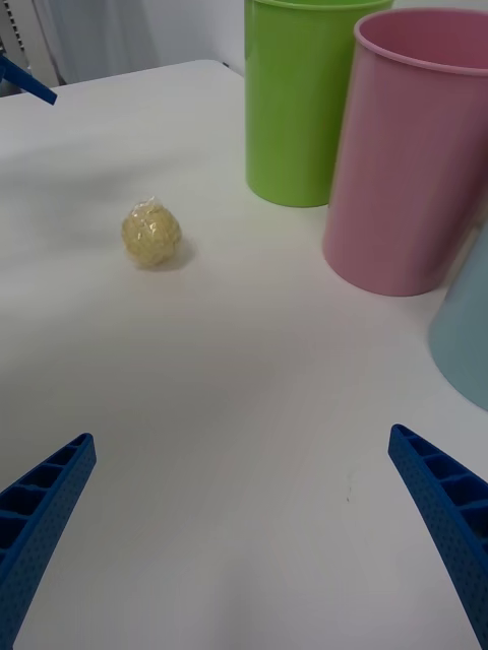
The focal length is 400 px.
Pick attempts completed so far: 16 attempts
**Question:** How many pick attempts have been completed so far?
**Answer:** 16 pick attempts have been completed so far.

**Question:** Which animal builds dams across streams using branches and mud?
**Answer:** The beaver

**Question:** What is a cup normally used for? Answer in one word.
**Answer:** Drinking

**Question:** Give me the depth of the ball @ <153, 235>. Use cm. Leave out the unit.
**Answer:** 41.0

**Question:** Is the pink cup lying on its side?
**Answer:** No, the pink cup is standing upright.

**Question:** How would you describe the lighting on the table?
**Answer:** Soft, with faint shadows

